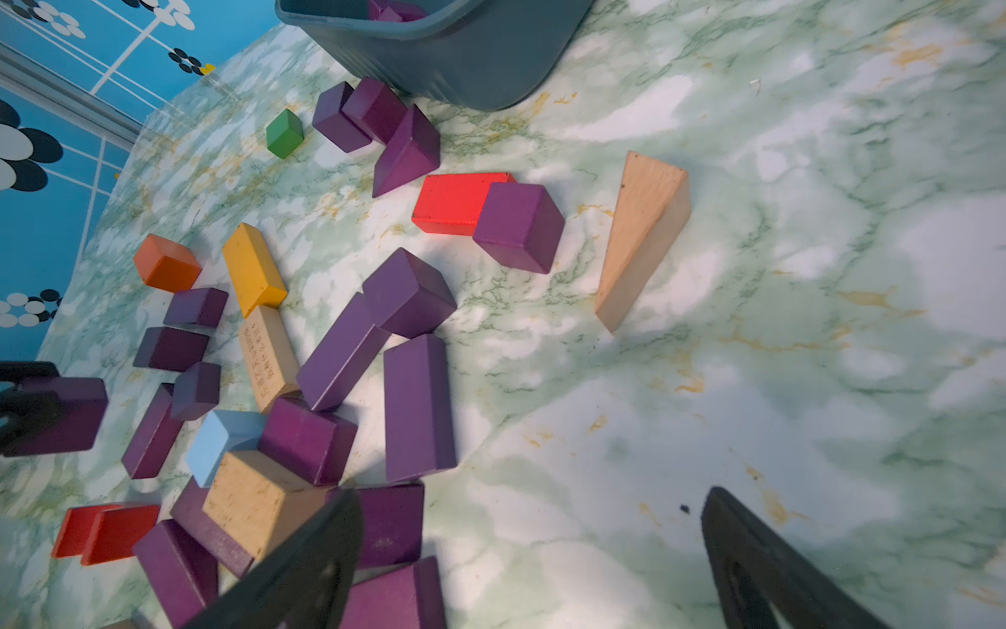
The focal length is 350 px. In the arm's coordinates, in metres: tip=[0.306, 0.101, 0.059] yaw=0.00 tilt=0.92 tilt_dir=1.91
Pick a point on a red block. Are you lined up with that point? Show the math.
Red block: at (452, 197)
Where the gripper would land, going straight down: (574, 494)
Error right in the image ≈ -0.058 m
Error up in the image ≈ 0.137 m
Image right, in the arm's axes = (cos(yaw), sin(yaw)) = (cos(0.00), sin(0.00)) = (1.000, 0.000)
Image up, in the arm's axes = (-sin(yaw), cos(yaw)) = (0.000, 1.000)
Move = error right · image right + error up · image up = -0.058 · (1.000, 0.000) + 0.137 · (0.000, 1.000) = (-0.058, 0.137) m
Target = tip + move = (0.306, 0.101) + (-0.058, 0.137) = (0.248, 0.238) m
Length of the move = √((-0.058)² + 0.137²) = 0.149 m
Lined up (within 0.02 m)? 0.149 ≥ 0.02, so no
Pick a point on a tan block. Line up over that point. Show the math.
Tan block: at (260, 503)
Where the gripper would land, going straight down: (574, 494)
Error right in the image ≈ -0.145 m
Error up in the image ≈ -0.008 m
Image right, in the arm's axes = (cos(yaw), sin(yaw)) = (cos(0.00), sin(0.00)) = (1.000, 0.000)
Image up, in the arm's axes = (-sin(yaw), cos(yaw)) = (0.000, 1.000)
Move = error right · image right + error up · image up = -0.145 · (1.000, 0.000) + (-0.008) · (0.000, 1.000) = (-0.145, -0.008) m
Target = tip + move = (0.306, 0.101) + (-0.145, -0.008) = (0.161, 0.093) m
Length of the move = √((-0.145)² + (-0.008)²) = 0.145 m
Lined up to begin with (within 0.02 m)? 0.145 ≥ 0.02, so no
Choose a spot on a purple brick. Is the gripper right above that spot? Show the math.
Purple brick: at (518, 230)
Where the gripper would land, going straight down: (574, 494)
Error right in the image ≈ -0.011 m
Error up in the image ≈ 0.097 m
Image right, in the arm's axes = (cos(yaw), sin(yaw)) = (cos(0.00), sin(0.00)) = (1.000, 0.000)
Image up, in the arm's axes = (-sin(yaw), cos(yaw)) = (0.000, 1.000)
Move = error right · image right + error up · image up = -0.011 · (1.000, 0.000) + 0.097 · (0.000, 1.000) = (-0.011, 0.097) m
Target = tip + move = (0.306, 0.101) + (-0.011, 0.097) = (0.295, 0.198) m
Length of the move = √((-0.011)² + 0.097²) = 0.098 m
Lined up (within 0.02 m)? 0.098 ≥ 0.02, so no
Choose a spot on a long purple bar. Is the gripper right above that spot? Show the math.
Long purple bar: at (155, 435)
Where the gripper would land, going straight down: (574, 494)
Error right in the image ≈ -0.302 m
Error up in the image ≈ 0.023 m
Image right, in the arm's axes = (cos(yaw), sin(yaw)) = (cos(0.00), sin(0.00)) = (1.000, 0.000)
Image up, in the arm's axes = (-sin(yaw), cos(yaw)) = (0.000, 1.000)
Move = error right · image right + error up · image up = -0.302 · (1.000, 0.000) + 0.023 · (0.000, 1.000) = (-0.302, 0.023) m
Target = tip + move = (0.306, 0.101) + (-0.302, 0.023) = (0.004, 0.124) m
Length of the move = √((-0.302)² + 0.023²) = 0.303 m
Lined up (within 0.02 m)? 0.303 ≥ 0.02, so no
